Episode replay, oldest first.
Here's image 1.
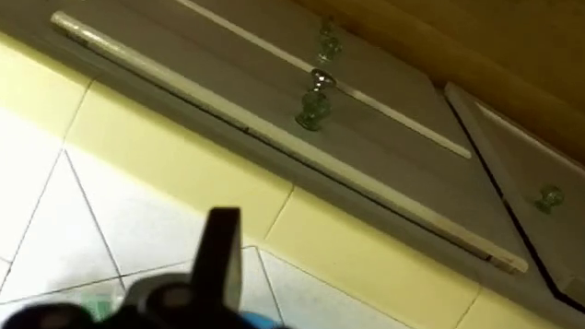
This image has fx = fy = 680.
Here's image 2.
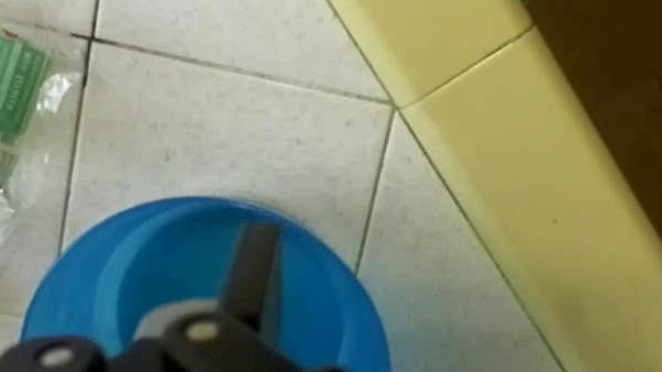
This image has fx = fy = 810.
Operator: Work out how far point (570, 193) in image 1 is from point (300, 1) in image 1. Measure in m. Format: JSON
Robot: {"value_m": 0.617}
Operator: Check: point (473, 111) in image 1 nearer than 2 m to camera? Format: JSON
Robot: {"value": true}
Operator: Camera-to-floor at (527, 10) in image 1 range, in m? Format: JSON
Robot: {"value_m": 1.269}
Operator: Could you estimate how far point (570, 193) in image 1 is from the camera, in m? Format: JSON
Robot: {"value_m": 0.963}
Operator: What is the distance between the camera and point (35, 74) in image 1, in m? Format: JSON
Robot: {"value_m": 0.451}
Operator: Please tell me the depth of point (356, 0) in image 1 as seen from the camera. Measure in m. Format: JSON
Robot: {"value_m": 1.287}
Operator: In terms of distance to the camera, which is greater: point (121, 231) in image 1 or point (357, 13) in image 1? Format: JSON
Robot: {"value": "point (357, 13) in image 1"}
